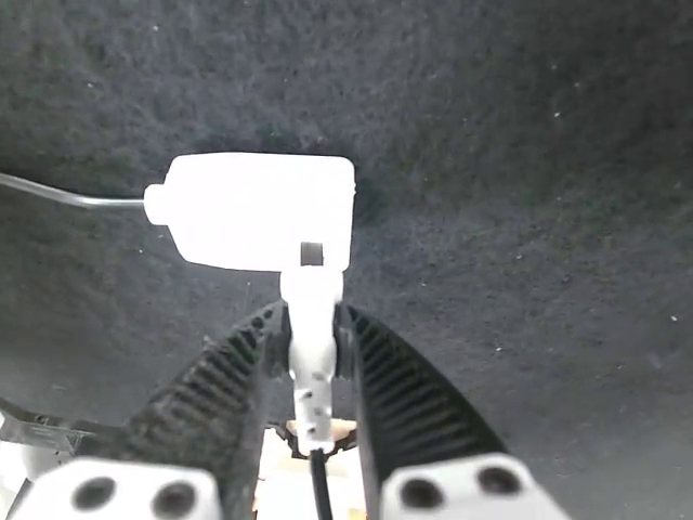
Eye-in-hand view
1. distance from the outlet socket @ (261,211) to the plug @ (312,379)? I need it in cm. Roughly is fine.
4 cm
2. Camera-to-plug @ (312,379) range? I need it in cm. Roughly is fine.
13 cm
3. The spot at pixel (574,171) is how far from the camera? I need it in cm. Roughly is fine.
13 cm
4. How much deeper does the spot at pixel (155,249) sit in the image than the outlet socket @ (261,211)? I need it in cm. Roughly is fine.
4 cm
